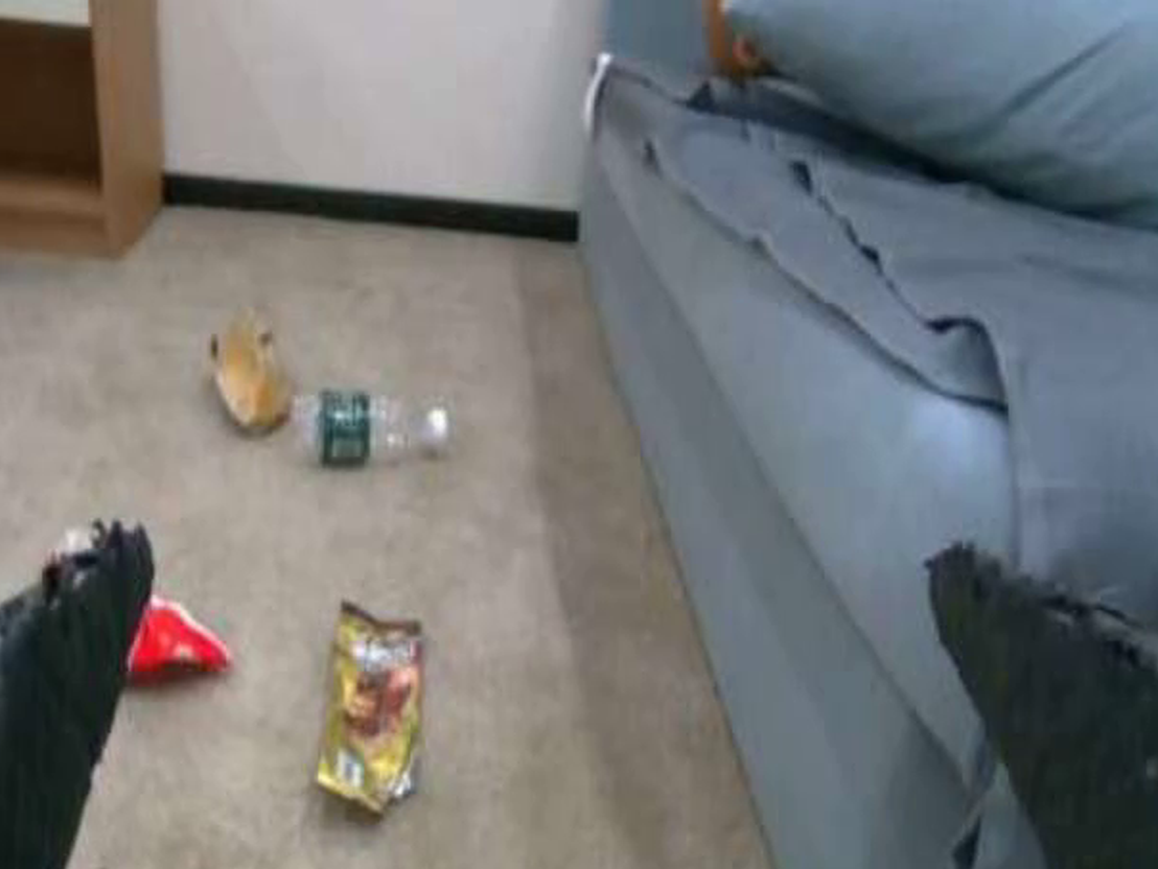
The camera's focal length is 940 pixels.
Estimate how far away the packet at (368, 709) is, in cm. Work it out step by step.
Physical size ≈ 7.8 cm
Endpoints: (327, 704), (422, 716)
Size in the image = √((422 − 327)² + (716 − 704)²) = 96 px
Distance = focal length × physical size ÷ size in the image = 940 × 7.8 ÷ 96 = 76.4 cm
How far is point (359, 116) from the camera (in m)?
1.80
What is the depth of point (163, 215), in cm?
178.3
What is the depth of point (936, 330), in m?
0.52
